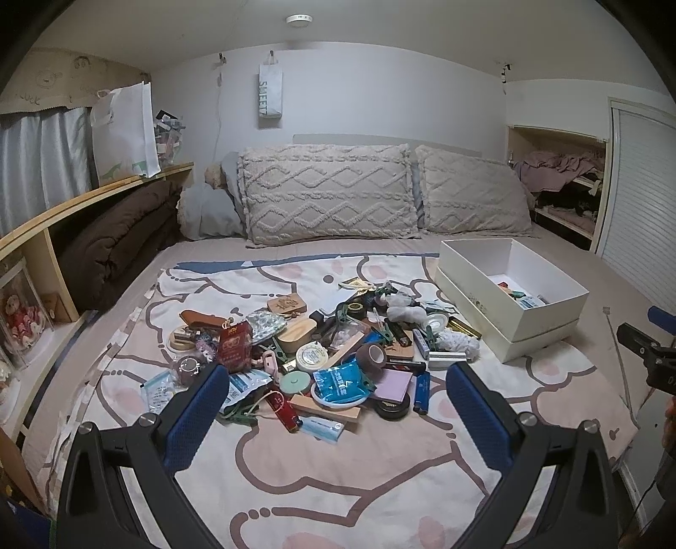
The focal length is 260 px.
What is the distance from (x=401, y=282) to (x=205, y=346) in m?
0.461

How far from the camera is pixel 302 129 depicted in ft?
3.744

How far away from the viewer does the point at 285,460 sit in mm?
256

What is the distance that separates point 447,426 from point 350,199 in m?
0.804

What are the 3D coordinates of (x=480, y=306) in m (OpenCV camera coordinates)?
(0.284, 0.032, 0.452)

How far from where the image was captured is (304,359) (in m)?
0.388

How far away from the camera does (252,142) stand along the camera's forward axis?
1.136 metres

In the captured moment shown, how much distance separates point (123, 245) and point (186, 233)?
0.367 meters

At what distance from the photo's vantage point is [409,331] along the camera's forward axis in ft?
1.483

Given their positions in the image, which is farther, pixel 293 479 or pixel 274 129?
pixel 274 129

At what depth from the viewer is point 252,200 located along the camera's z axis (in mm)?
843

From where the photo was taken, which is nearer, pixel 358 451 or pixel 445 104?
pixel 358 451

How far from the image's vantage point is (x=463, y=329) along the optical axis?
45.5cm

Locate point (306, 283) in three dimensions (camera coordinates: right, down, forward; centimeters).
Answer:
(-6.7, -1.5, 61.6)

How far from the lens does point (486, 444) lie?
0.066m

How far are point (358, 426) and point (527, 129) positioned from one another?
182.5 centimetres

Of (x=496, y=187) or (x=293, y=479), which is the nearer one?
(x=293, y=479)

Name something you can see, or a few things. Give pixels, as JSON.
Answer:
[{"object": "white box", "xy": [513, 292]}, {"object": "wooden shelf", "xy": [85, 203]}]
